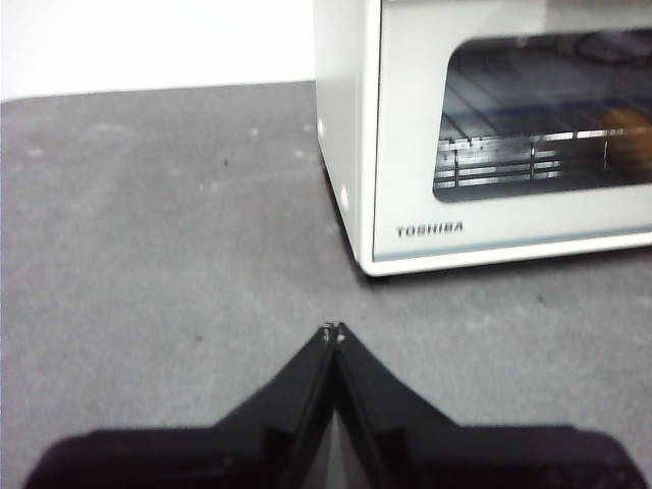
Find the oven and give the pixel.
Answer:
(489,143)

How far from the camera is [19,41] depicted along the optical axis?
0.617 m

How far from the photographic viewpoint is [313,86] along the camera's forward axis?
672 mm

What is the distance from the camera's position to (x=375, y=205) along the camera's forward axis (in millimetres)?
257

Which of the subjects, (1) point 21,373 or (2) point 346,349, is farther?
(1) point 21,373

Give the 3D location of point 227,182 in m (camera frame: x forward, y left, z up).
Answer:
(0.437, 0.100, 0.059)

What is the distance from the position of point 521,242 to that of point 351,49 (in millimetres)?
154

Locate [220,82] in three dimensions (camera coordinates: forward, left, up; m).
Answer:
(0.685, 0.167, 0.241)

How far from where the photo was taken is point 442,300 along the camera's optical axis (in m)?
0.298

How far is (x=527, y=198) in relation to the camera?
26.9cm

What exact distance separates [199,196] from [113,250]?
0.306 feet

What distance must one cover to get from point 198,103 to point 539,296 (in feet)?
1.660

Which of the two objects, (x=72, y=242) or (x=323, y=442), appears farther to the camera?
(x=72, y=242)

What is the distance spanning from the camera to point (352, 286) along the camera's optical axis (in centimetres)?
31.0

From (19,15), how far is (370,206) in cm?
61.6

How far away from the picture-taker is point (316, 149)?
0.494 meters

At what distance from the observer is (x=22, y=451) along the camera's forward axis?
221 mm

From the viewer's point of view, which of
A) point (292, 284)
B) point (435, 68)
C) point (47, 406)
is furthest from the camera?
point (292, 284)
